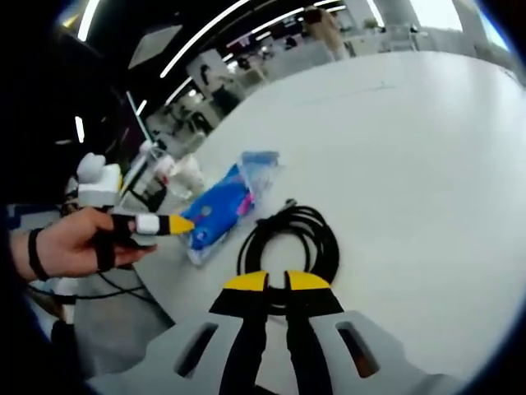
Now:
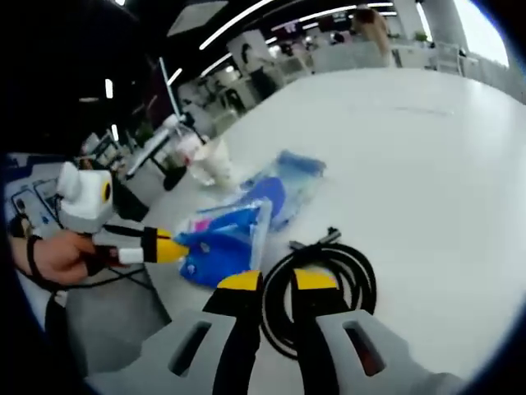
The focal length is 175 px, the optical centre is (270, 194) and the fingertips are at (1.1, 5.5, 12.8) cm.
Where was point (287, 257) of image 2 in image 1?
[254, 231]
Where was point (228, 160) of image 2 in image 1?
[199, 170]
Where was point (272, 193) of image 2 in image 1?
[238, 188]
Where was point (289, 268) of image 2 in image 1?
[258, 238]
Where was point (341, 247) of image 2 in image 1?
[299, 209]
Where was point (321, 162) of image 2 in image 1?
[274, 152]
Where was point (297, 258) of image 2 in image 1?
[262, 230]
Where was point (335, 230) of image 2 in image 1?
[292, 200]
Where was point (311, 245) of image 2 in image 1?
[272, 216]
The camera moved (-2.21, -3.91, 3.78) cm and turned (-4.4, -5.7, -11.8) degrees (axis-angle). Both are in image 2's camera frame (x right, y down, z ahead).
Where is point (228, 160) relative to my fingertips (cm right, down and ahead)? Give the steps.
Same point in image 1: (199, 170)
Lens distortion: too large to triangulate
Estimated depth ~ 32.2 cm
Right of the camera ~ -8.0 cm
Down from the camera ~ -6.5 cm
From the fingertips = (right, down, depth) - fingertips = (-8.0, -6.5, 32.2) - (1.1, 5.5, 12.8) = (-9.1, -12.0, 19.4) cm
If I closed now, would that point be between the fingertips? no
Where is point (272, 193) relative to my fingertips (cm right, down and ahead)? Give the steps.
Same point in image 1: (238, 188)
Lens distortion: small
With the camera's turn undone = (238, 188) rotated by (4.4, 5.7, 11.8) degrees = (259, 170)
Parallax in y = 170 - 193 = -23 px
Pixels from centre = 170 - 194 = -24 px
Depth = (focal length * move down - pixels from centre * move ahead) / parallax = (175 * (-3.91) - (-24) * 3.78) / (-23) = (-684.25 - (-90.72)) / (-23) = -593.53 / (-23) = 25.8 cm
Right of the camera = (x - centre x) * depth / focal length = (272 - 270) * 25.8 / 175 = 0.3 cm
Down from the camera = (y - centre y) * depth / focal length = (193 - 194) * 25.8 / 175 = -0.1 cm
From the fingertips = (right, down, depth) - fingertips = (0.3, -0.1, 25.8) - (1.1, 5.5, 12.8) = (-0.8, -5.6, 13.0) cm
If I closed now, would that point be between the fingertips? no
